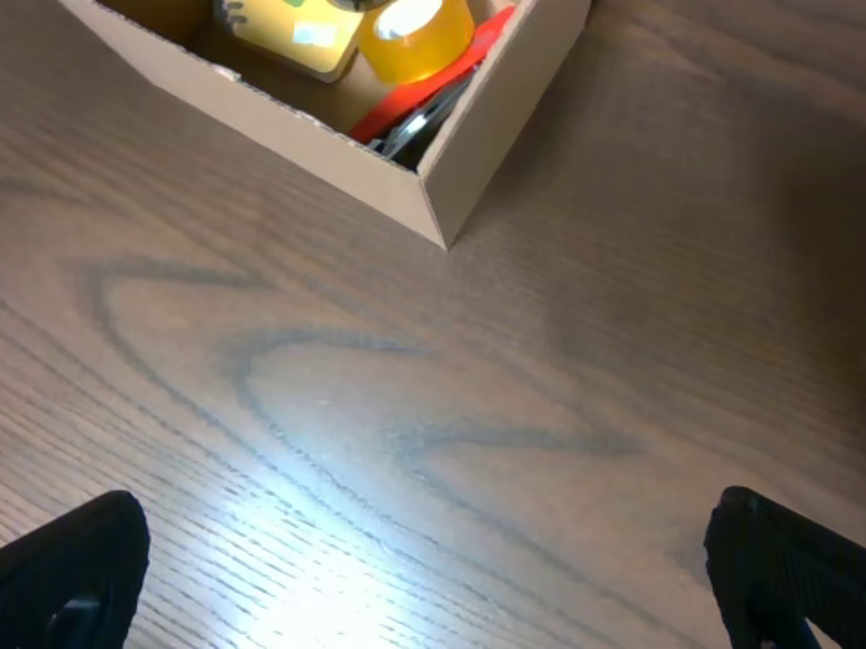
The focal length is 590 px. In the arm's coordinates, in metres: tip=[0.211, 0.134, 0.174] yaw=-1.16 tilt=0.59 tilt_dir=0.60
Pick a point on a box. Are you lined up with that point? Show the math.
Box: pixel (154, 38)
Spot straight below the gripper: (471, 454)
Gap right in the picture ≈ -0.110 m
Gap up in the picture ≈ 0.156 m
Picture right, in the arm's axes = (cos(yaw), sin(yaw)) = (cos(-1.16), sin(-1.16)) = (0.399, -0.917)
Picture up, in the arm's axes = (-sin(yaw), cos(yaw)) = (0.917, 0.399)
Move = gap right × picture right + gap up × picture up = -0.110 × (0.399, -0.917) + 0.156 × (0.917, 0.399) = (0.099, 0.163) m
Goal = tip + move = (0.211, 0.134) + (0.099, 0.163) = (0.310, 0.297) m
Length of the move = √(0.099² + 0.163²) = 0.191 m
Lined up (within 0.02 m)? 0.191 ≥ 0.02, so no
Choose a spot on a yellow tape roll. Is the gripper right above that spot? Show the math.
Yellow tape roll: pixel (417, 29)
Spot straight below the gripper: (471, 454)
Gap right in the picture ≈ -0.019 m
Gap up in the picture ≈ 0.186 m
Picture right, in the arm's axes = (cos(yaw), sin(yaw)) = (cos(-1.16), sin(-1.16)) = (0.399, -0.917)
Picture up, in the arm's axes = (-sin(yaw), cos(yaw)) = (0.917, 0.399)
Move = gap right × picture right + gap up × picture up = -0.019 × (0.399, -0.917) + 0.186 × (0.917, 0.399) = (0.163, 0.092) m
Goal = tip + move = (0.211, 0.134) + (0.163, 0.092) = (0.374, 0.226) m
Length of the move = √(0.163² + 0.092²) = 0.187 m
Lined up (within 0.02 m)? 0.187 ≥ 0.02, so no
